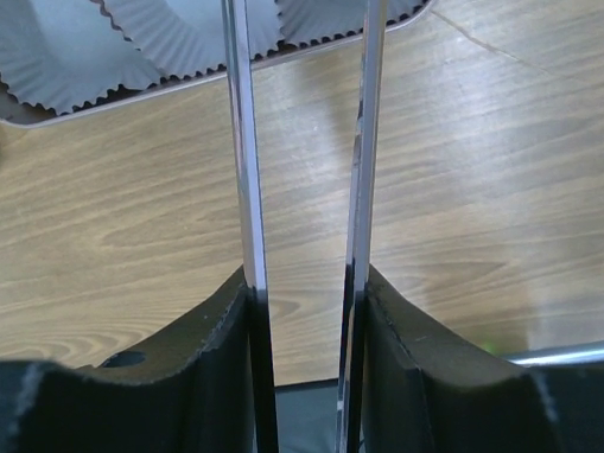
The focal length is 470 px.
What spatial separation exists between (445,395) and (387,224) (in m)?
0.214

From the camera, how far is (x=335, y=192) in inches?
9.95

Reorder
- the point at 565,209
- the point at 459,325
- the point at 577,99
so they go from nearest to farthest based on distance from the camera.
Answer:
the point at 577,99
the point at 565,209
the point at 459,325

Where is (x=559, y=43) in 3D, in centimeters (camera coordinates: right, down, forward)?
(11.4, -8.1, 20.6)

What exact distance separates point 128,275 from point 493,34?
24.3 centimetres

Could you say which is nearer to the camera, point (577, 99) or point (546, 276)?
point (577, 99)

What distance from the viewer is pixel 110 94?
8.01 inches

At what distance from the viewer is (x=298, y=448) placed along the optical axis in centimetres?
34.5

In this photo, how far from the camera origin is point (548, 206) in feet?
0.804

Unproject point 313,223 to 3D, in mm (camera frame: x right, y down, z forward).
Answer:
(7, -1, 263)

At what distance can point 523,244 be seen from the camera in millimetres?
258

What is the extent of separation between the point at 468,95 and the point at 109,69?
16.7cm

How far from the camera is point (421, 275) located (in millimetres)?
274

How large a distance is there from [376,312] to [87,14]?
0.625ft

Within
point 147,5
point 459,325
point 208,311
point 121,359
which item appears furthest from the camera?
point 459,325

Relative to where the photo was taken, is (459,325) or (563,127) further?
(459,325)

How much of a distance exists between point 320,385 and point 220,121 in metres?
0.199

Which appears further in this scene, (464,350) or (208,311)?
(208,311)

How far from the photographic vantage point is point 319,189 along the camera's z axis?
252mm

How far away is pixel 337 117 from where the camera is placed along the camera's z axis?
23.2cm

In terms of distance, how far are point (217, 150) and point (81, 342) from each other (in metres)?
0.189

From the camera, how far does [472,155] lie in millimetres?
235

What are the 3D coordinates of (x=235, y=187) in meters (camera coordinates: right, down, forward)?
(-0.036, -0.021, 0.256)
